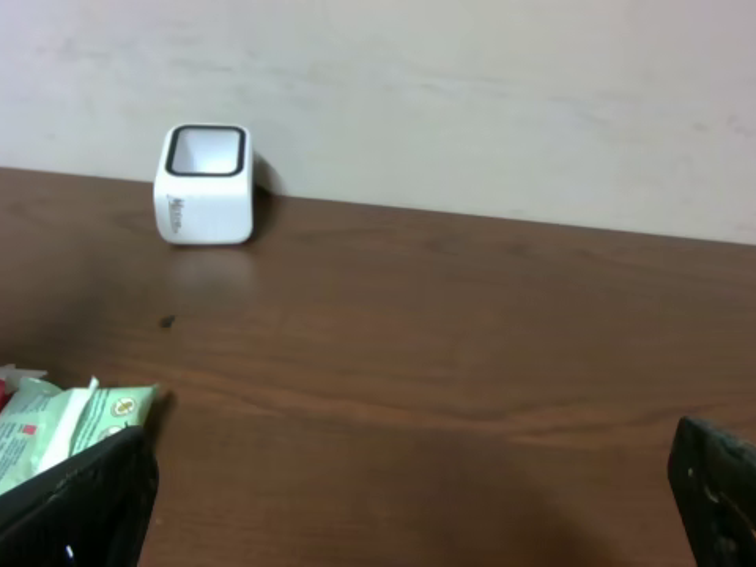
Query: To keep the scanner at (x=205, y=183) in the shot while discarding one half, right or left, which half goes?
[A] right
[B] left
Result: A
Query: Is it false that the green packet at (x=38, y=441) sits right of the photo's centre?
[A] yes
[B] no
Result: A
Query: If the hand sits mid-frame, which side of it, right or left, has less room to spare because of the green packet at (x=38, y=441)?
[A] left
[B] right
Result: A
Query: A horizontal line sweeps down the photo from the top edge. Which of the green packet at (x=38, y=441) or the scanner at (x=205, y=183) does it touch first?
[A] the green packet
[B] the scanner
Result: B
